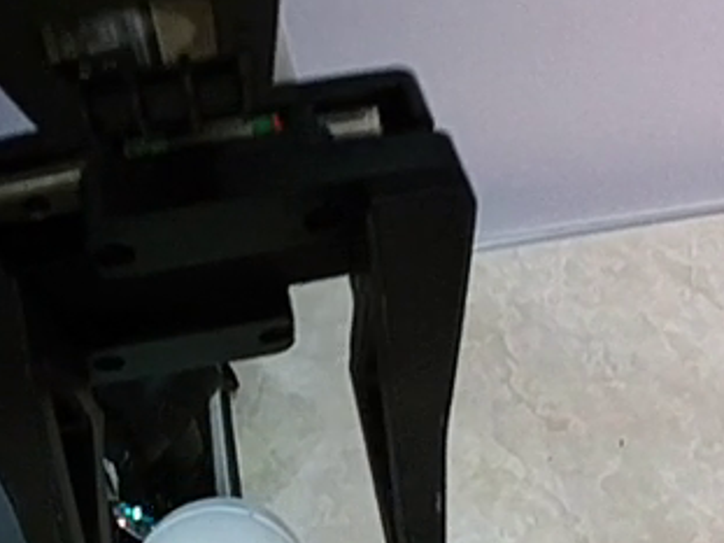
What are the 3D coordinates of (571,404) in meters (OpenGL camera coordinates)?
(0.160, -0.097, -0.582)

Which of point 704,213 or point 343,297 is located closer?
point 343,297

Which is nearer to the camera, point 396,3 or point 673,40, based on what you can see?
point 396,3

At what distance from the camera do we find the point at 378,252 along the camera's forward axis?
0.449 ft

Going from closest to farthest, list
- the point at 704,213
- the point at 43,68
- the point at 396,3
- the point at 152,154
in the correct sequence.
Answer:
the point at 43,68 < the point at 152,154 < the point at 396,3 < the point at 704,213

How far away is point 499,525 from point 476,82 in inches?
13.23

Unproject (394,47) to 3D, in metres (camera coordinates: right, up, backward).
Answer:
(0.028, 0.167, -0.585)

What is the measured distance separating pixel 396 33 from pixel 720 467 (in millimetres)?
397

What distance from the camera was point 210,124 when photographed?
14.5cm

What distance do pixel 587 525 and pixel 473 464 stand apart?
92mm

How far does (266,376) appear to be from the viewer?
60.5 centimetres

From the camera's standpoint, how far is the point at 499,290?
66.0 centimetres

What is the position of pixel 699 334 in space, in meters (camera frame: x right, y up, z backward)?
(0.283, -0.047, -0.625)

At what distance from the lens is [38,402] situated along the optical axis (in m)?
0.125

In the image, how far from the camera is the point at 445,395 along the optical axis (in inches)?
5.40

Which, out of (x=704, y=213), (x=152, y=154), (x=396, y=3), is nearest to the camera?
(x=152, y=154)

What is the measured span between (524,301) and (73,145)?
0.546 m

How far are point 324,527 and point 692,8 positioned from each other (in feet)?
1.659

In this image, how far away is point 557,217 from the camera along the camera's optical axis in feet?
2.432

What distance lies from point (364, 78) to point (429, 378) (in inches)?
2.43

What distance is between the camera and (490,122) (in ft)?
2.149

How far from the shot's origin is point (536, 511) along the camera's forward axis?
52.3 centimetres

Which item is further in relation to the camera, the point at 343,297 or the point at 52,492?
the point at 343,297
